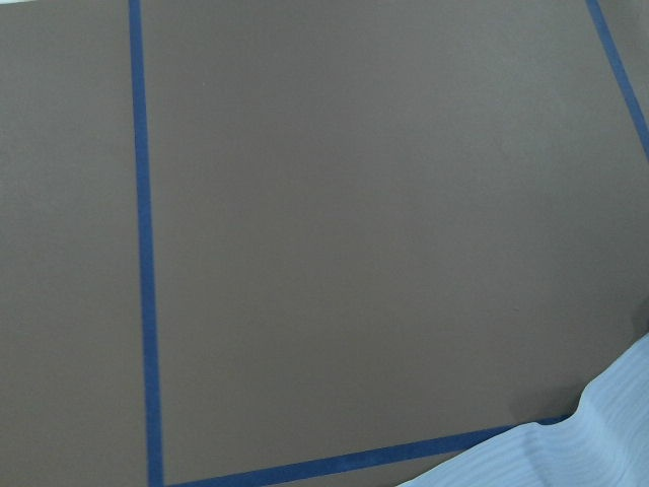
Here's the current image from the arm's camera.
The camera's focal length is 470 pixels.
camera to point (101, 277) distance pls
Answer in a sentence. Point (101, 277) sits 315 millimetres from the camera.
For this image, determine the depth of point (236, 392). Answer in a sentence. From the lens, point (236, 392) is about 297 millimetres away.
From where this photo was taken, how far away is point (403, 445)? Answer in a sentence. Point (403, 445) appears at a camera distance of 292 millimetres.
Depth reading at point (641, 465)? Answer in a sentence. The range from the camera to point (641, 465) is 295 millimetres.
